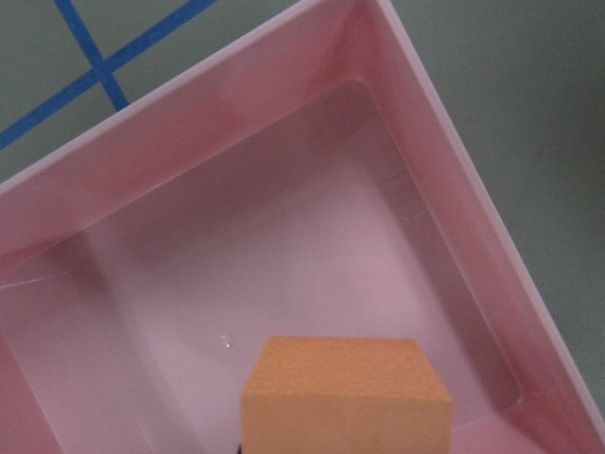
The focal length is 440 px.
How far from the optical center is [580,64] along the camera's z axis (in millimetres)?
248

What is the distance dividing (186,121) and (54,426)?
24.8 centimetres

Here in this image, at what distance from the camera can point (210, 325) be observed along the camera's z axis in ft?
0.94

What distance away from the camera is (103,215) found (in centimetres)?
29.1

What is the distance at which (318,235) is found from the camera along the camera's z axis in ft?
0.90

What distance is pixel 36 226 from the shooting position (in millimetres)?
255

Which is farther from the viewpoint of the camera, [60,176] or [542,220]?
[542,220]

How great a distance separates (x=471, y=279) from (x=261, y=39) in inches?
7.03

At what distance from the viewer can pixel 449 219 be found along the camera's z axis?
0.24 meters

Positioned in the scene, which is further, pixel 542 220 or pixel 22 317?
pixel 22 317

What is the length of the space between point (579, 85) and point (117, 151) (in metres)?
0.25

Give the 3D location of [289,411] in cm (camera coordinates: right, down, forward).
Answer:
(-0.3, 4.1, 9.7)

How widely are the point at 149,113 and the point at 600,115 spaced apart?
0.24m

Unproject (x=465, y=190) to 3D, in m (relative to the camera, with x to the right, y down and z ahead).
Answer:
(0.065, -0.014, 0.175)

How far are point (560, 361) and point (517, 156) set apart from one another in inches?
5.24

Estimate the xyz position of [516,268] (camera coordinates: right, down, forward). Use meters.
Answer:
(0.079, 0.016, 0.162)

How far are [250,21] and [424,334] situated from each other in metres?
0.22

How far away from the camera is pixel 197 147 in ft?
0.84

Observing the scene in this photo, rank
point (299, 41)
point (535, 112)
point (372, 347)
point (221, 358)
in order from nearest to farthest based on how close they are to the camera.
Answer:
point (372, 347) < point (299, 41) < point (535, 112) < point (221, 358)

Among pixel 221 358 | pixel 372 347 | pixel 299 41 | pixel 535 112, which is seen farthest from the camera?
pixel 221 358

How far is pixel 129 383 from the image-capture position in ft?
0.98

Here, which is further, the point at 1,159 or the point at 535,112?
the point at 1,159

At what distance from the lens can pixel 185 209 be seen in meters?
0.28
